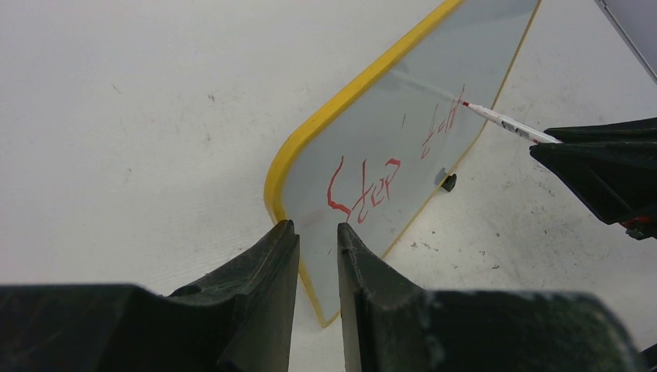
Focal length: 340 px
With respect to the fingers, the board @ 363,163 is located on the right.
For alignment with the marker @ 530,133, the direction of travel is right.
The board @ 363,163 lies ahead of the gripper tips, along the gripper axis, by 5.2 cm.
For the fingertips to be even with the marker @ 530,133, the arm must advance 13.6 cm.
